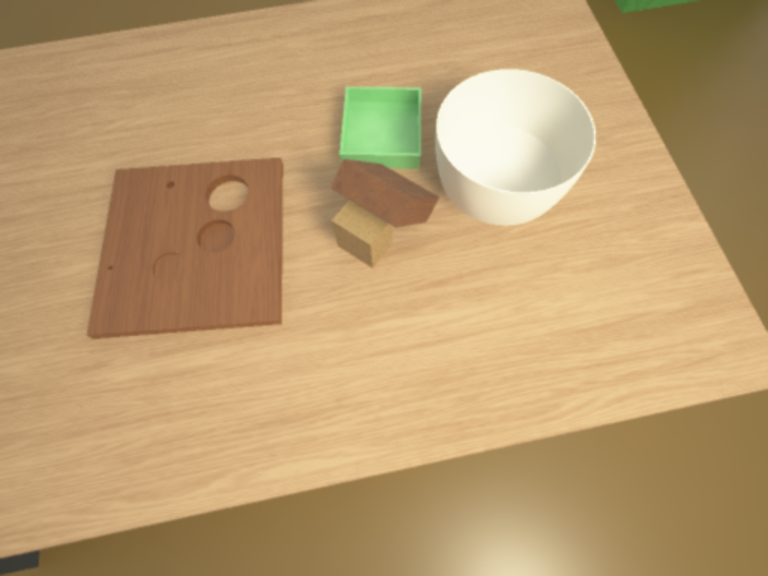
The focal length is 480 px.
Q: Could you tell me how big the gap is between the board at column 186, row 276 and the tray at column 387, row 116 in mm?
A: 69 mm.
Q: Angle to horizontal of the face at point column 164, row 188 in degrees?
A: 4°.
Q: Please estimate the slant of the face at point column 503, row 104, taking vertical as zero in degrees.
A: 9°.
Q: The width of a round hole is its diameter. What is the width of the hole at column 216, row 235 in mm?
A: 40 mm.
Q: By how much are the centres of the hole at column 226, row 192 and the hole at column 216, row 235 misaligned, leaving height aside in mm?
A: 55 mm.
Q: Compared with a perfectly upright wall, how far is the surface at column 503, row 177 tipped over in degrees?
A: 90°.
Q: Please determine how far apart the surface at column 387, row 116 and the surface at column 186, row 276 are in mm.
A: 301 mm.
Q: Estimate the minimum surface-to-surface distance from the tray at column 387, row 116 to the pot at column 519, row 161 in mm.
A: 18 mm.
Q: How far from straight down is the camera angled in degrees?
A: 23°.
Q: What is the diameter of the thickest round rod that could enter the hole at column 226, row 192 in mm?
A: 48 mm.
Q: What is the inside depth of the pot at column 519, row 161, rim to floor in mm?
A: 73 mm.
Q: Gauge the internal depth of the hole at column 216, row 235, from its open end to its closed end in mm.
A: 8 mm.
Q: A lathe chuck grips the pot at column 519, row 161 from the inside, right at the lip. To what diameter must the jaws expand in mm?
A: 156 mm.
